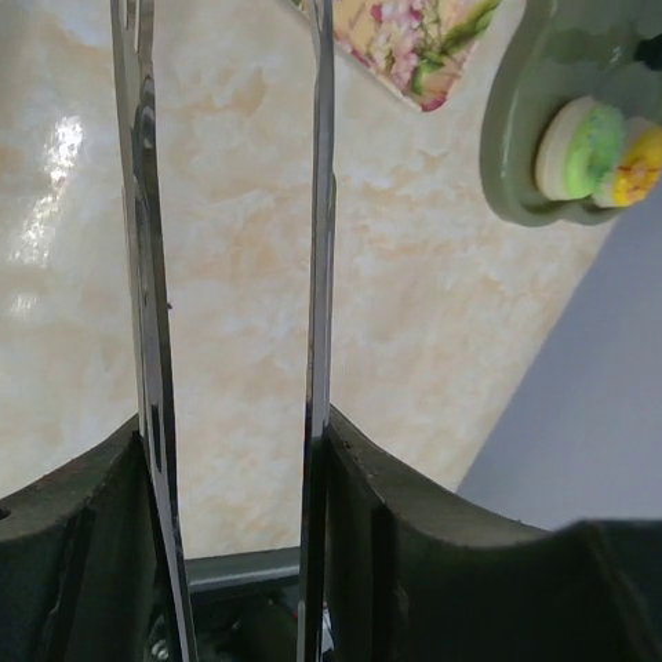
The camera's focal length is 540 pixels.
The floral tray at <414, 44> - right of the hand or not? Write 1 for yes and 0 for no.
=> 1
how far till the fingertips are even with the floral tray at <414, 44>
(in inches) Use a full sentence.
=> The forward offset of the floral tray at <414, 44> from the gripper's fingertips along the gripper's pointing direction is 8.4 inches.
